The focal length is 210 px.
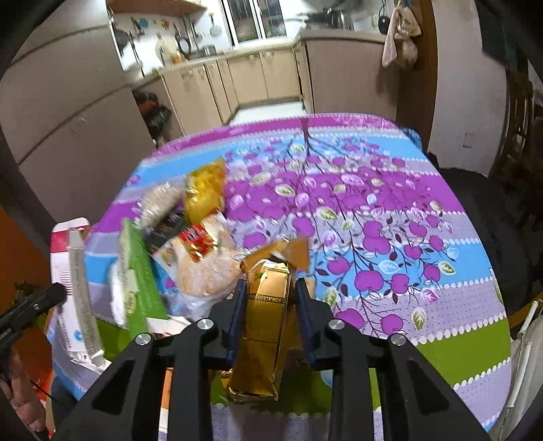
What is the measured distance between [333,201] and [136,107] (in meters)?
0.91

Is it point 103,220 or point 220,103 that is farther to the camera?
point 220,103

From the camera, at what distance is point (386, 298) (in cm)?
14.4

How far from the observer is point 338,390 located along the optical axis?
0.05 m

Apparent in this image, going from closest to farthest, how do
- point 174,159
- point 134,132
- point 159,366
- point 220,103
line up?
point 159,366 < point 174,159 < point 134,132 < point 220,103

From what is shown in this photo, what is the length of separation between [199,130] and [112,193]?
1.02 metres

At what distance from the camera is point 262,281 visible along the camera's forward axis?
11.7cm

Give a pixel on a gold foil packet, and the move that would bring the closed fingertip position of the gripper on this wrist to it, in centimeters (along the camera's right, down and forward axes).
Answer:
(265, 322), offset (-0.4, 1.3, -2.3)

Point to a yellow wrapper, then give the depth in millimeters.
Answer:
(204, 193), 207 millimeters

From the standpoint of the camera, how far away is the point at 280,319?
0.11 meters

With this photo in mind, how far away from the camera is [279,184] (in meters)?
0.26

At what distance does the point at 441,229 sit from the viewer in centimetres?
17.1

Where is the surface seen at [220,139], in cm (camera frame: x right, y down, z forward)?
(-10.7, -19.8, 40.2)

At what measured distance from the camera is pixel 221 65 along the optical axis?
1.68 m

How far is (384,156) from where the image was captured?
0.880ft

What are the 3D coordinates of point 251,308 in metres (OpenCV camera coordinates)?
(-0.011, 0.042, 0.110)

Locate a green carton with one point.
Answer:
[139, 278]

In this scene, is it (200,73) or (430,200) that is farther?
(200,73)

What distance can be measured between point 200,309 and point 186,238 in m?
0.06

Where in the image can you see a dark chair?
(502, 210)

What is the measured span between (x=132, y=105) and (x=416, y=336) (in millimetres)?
1042
